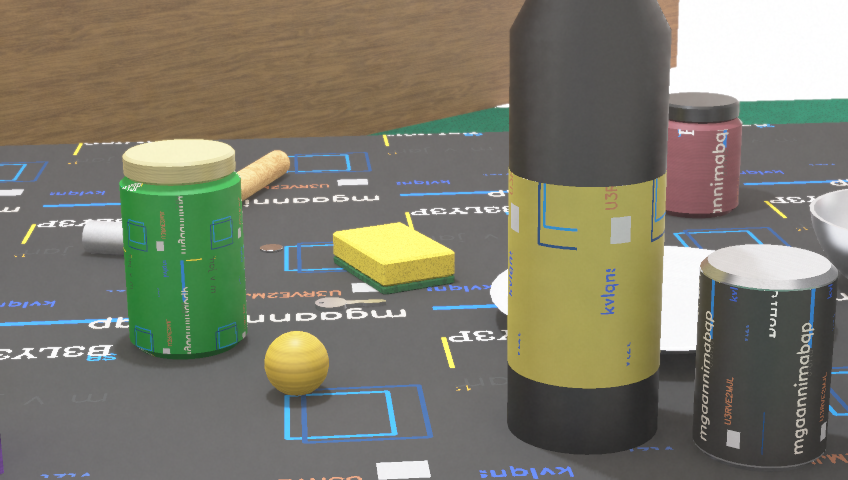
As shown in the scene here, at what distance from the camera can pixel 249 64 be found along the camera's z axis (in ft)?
15.590

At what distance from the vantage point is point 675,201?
1323 mm

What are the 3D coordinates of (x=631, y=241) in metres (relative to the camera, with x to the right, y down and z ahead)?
(0.112, 0.001, 0.827)

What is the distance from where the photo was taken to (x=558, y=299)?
2.740 feet

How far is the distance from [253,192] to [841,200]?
1.738ft

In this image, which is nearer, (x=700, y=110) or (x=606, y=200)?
(x=606, y=200)

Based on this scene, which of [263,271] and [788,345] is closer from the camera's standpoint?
[788,345]

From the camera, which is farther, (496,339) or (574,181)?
(496,339)

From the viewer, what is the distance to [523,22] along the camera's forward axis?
2.681ft

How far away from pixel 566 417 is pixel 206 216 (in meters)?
0.278

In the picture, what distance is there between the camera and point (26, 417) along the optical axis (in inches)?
36.06

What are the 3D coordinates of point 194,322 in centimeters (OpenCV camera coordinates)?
(-15.0, 5.4, 99.5)

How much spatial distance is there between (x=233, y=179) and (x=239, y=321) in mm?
96

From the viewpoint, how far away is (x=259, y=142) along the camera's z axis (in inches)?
64.25

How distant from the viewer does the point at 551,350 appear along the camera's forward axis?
84.5 cm

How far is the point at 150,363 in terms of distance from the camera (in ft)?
3.284

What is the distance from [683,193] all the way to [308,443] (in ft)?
1.810
